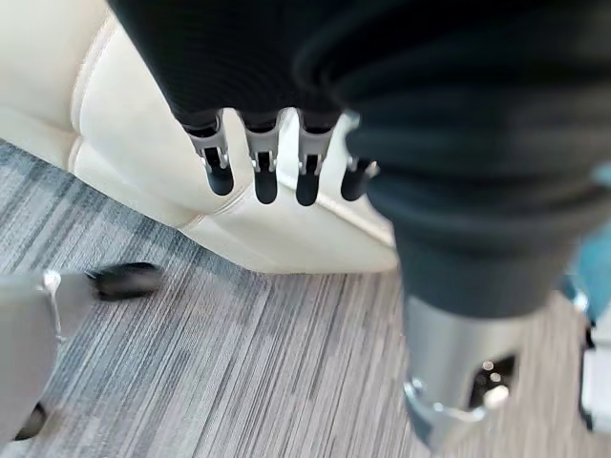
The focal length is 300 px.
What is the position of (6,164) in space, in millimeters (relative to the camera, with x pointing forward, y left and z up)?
(506, 523, 140)

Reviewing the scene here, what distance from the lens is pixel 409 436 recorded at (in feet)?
3.016

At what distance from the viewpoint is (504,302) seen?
0.185ft

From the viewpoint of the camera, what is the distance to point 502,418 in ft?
4.101

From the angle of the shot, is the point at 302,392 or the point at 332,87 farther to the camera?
the point at 302,392

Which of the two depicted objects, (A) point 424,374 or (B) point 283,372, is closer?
(A) point 424,374

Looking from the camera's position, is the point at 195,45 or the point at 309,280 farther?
the point at 309,280

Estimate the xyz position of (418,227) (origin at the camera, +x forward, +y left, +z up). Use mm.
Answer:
(56, -20, 3)

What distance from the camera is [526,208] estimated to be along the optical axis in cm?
4.8

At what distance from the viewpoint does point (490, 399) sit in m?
0.068

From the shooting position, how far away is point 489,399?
0.068 m

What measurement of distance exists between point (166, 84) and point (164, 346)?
621mm

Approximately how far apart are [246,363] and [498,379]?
0.665 m

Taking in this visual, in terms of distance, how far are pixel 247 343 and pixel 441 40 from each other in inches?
27.23

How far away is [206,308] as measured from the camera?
0.636 m

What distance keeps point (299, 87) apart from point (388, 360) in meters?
0.935

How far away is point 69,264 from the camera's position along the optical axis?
53.3 cm

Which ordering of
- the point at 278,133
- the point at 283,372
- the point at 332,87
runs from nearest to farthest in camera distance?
1. the point at 332,87
2. the point at 278,133
3. the point at 283,372

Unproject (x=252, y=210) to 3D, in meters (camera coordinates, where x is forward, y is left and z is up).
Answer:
(0.335, 0.067, 0.040)

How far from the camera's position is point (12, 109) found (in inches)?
11.15

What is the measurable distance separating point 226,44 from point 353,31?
27mm

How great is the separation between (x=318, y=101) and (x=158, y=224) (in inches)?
24.34

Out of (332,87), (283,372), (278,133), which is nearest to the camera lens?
(332,87)
